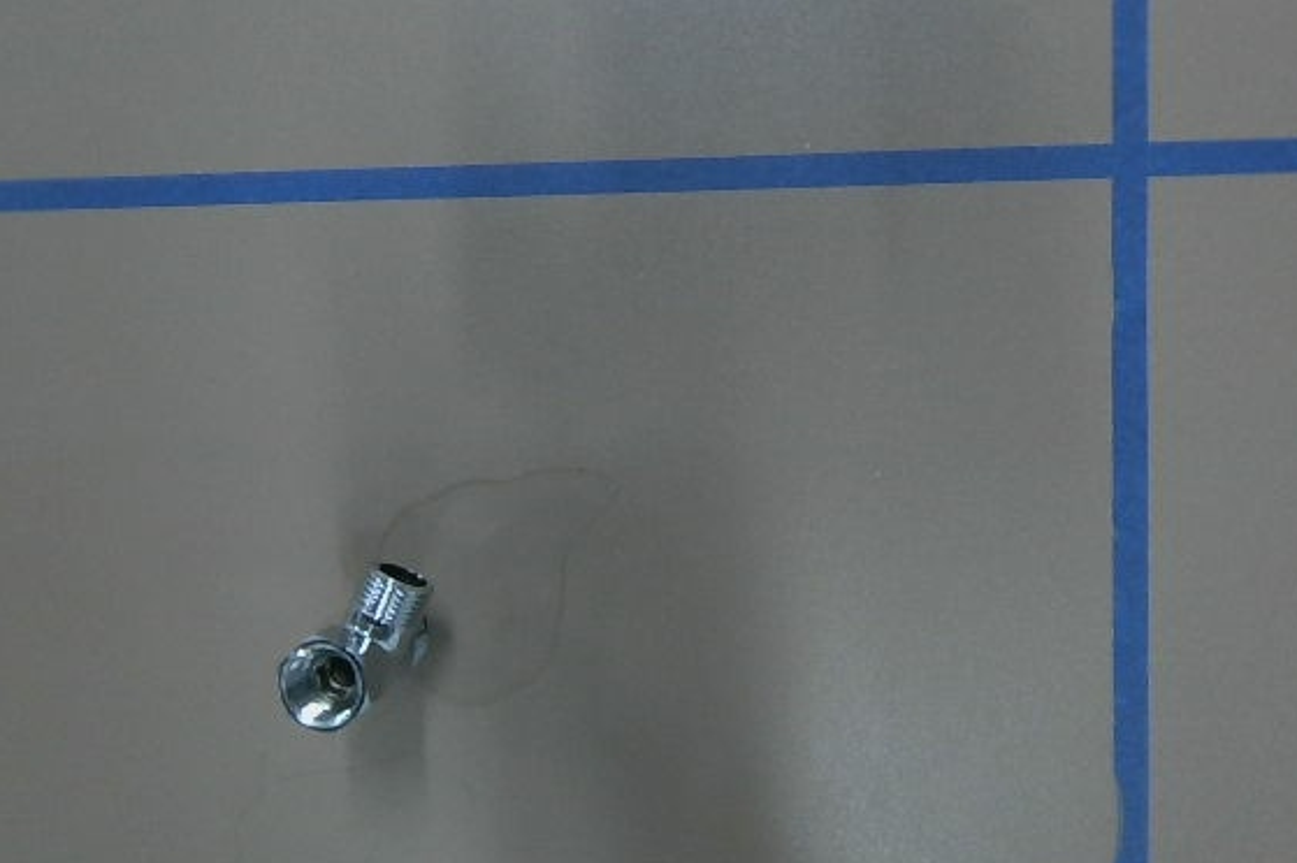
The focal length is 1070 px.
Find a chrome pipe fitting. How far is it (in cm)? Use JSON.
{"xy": [328, 673], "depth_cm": 29.7}
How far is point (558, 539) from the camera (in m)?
0.34
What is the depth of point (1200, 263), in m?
0.31
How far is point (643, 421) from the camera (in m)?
0.33
